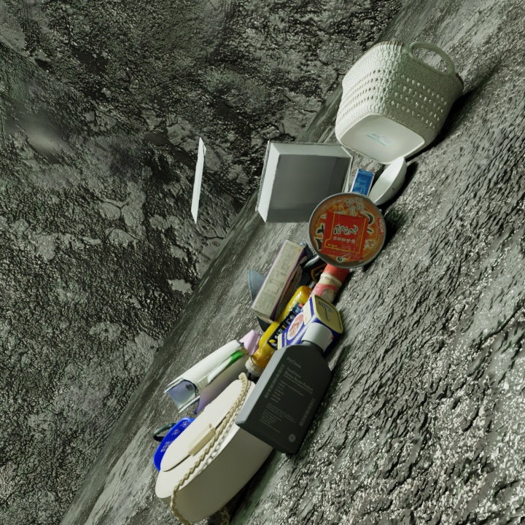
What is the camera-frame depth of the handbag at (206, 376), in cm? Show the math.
Opposite edges: (175, 405), (245, 348)
Physical size parallel to the image plane ≈ 16.7 cm
Size in pixels = √((245 − 175)² + (405 − 348)²) = 90 px
Focal length ≈ 670 px
Distance from the camera = focal length × physical size / size in pixels = 670 × 16.7 / 90 = 124.3 cm
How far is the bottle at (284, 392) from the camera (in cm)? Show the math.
Opposite edges: (318, 346), (263, 441)
Physical size parallel to the image plane ≈ 14.9 cm
Size in pixels = √((318 − 263)² + (441 − 346)²) = 110 px
Distance from the camera = focal length × physical size / size in pixels = 670 × 14.9 / 110 = 90.8 cm
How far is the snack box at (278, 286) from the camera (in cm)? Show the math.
Opposite edges: (301, 244), (260, 320)
Physical size parallel to the image plane ≈ 16.1 cm
Size in pixels = √((301 − 260)² + (320 − 244)²) = 86 px
Distance from the camera = focal length × physical size / size in pixels = 670 × 16.1 / 86 = 125.4 cm
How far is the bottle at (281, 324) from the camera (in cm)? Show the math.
Opposite edges: (305, 285), (250, 375)
Physical size parallel to the image plane ≈ 18.8 cm
Size in pixels = √((305 − 250)² + (375 − 285)²) = 105 px
Distance from the camera = focal length × physical size / size in pixels = 670 × 18.8 / 105 = 120.0 cm
